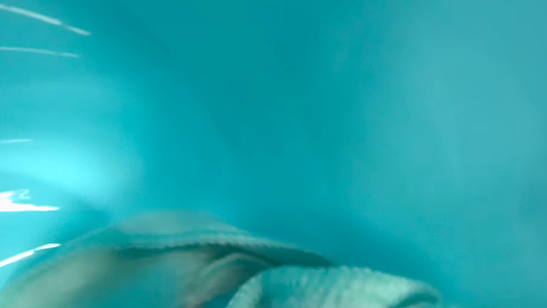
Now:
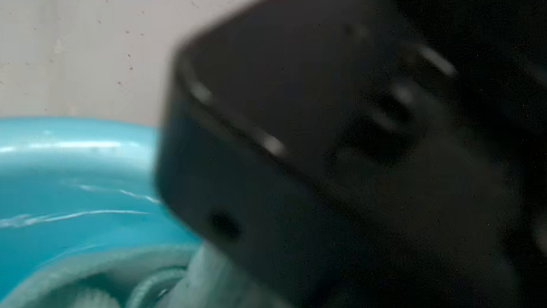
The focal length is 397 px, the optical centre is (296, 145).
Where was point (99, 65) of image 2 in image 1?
out of view
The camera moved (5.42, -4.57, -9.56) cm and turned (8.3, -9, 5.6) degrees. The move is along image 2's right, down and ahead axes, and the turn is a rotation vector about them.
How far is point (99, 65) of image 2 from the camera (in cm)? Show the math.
Match in image 1: out of view, so can't triangulate
Estimated depth ≈ 27.6 cm
